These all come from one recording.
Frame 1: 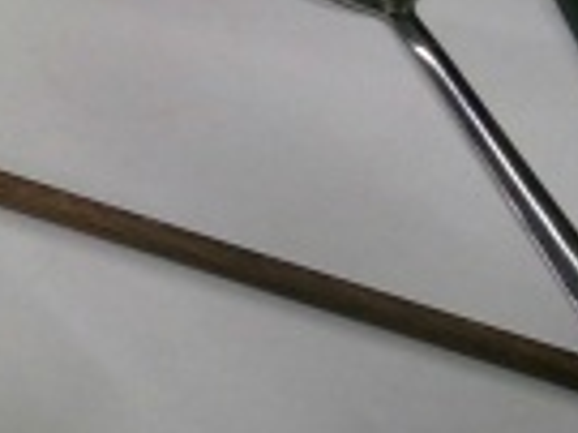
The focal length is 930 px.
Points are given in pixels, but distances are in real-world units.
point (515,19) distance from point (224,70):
5.9 cm
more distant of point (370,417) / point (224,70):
Point (224,70)
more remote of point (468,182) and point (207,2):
Point (207,2)
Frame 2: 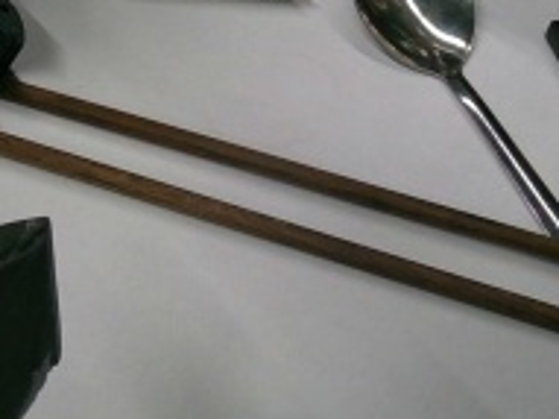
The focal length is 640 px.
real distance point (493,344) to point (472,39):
9.8 cm
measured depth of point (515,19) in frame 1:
18.9 cm
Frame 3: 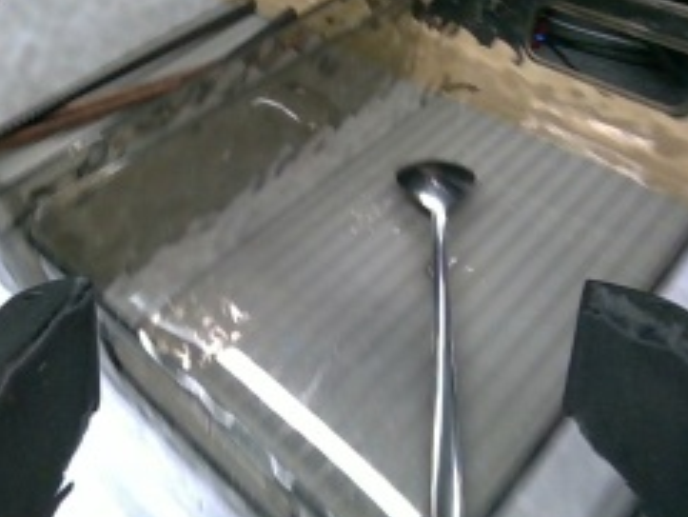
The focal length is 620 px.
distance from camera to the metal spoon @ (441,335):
25.1 cm
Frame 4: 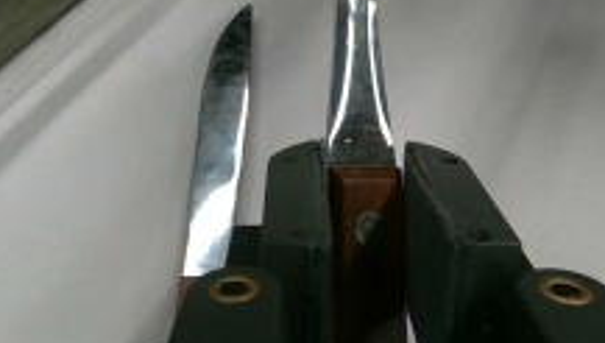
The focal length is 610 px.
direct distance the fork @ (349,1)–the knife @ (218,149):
8.5 cm
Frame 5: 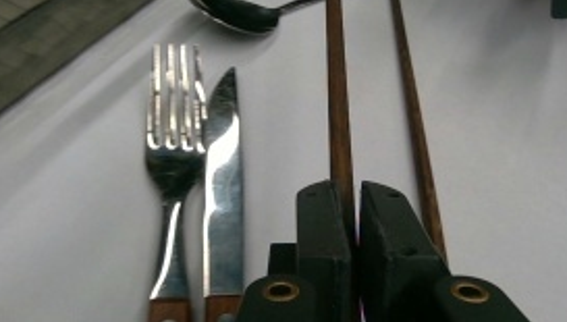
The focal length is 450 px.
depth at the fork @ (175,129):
18.7 cm
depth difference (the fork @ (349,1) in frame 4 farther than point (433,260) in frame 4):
3.6 cm
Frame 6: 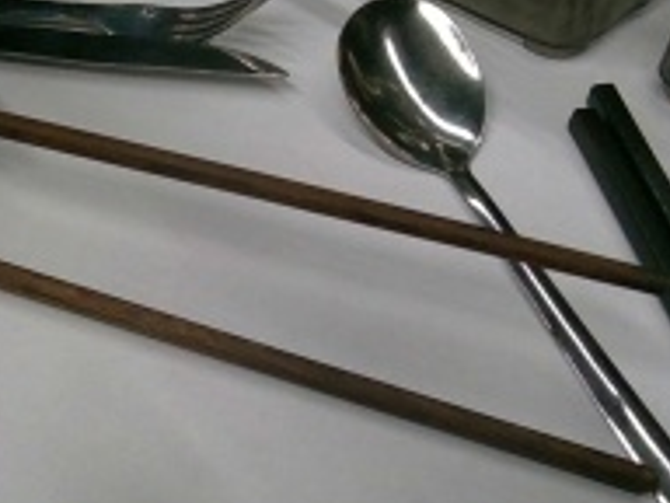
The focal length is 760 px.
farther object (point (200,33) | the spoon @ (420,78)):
Point (200,33)
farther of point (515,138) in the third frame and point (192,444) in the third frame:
Point (515,138) in the third frame
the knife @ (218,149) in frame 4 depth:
19.0 cm
